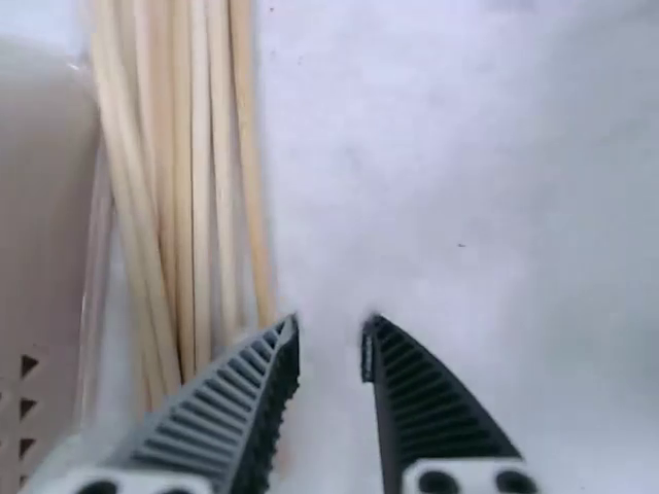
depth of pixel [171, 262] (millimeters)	162
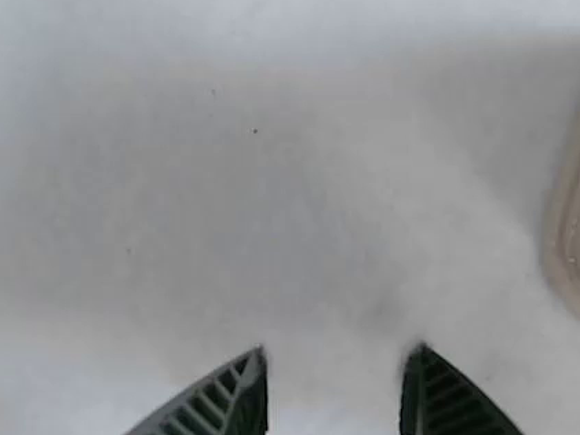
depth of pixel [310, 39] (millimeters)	146
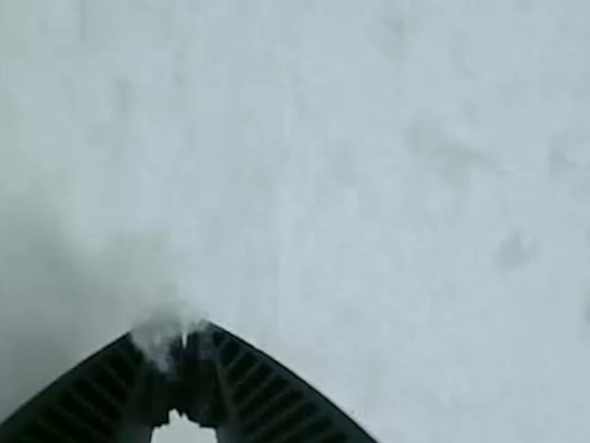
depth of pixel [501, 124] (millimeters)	201
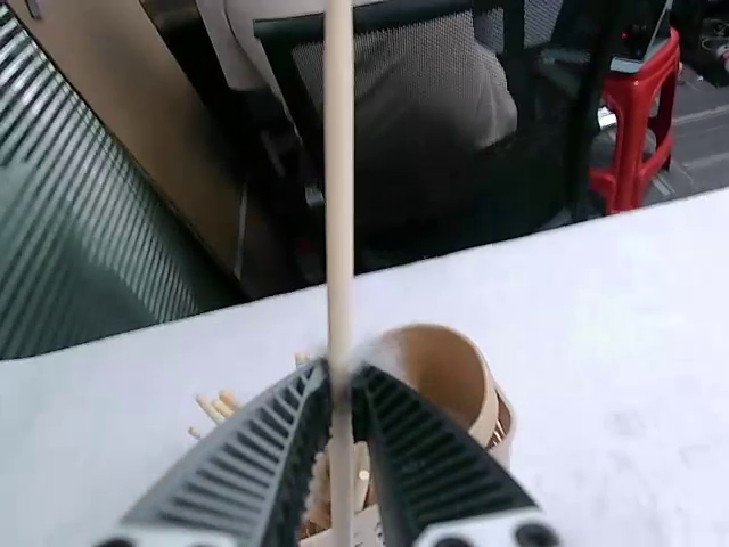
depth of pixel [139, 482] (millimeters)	449
